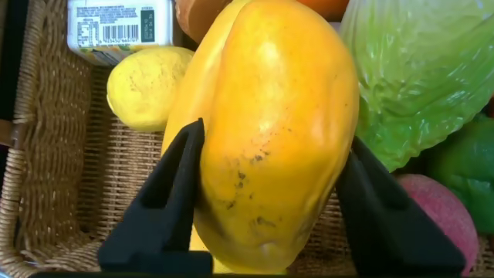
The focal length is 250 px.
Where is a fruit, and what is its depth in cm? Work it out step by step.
Pixel: (144, 78)
Edge pixels: (128, 125), (158, 47)
Apparent size = sqrt((158 - 128)^2 + (125 - 47)^2) = 84 px
Actual size ≈ 5.9 cm
Distance from the camera = focal length * actual size / apparent size = 250 * 5.9 / 84 = 17.6 cm
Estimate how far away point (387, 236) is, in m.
0.08
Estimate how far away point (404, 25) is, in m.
0.12
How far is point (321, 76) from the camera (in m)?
0.09
